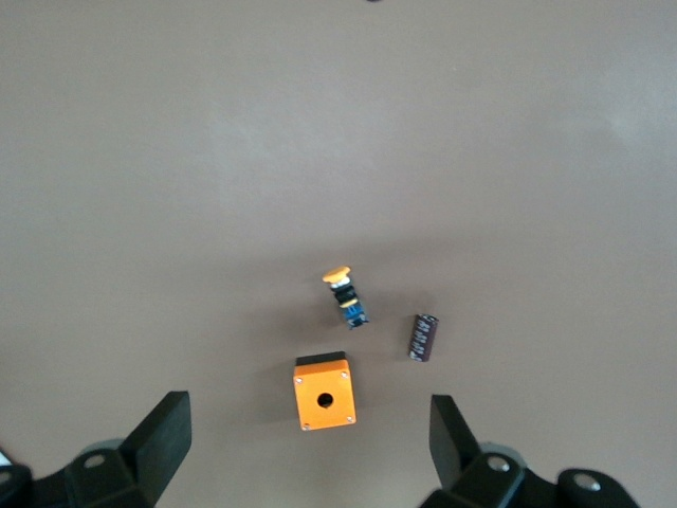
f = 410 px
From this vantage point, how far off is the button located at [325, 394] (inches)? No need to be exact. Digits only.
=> 21
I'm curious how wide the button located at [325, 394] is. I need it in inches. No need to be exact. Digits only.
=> 3
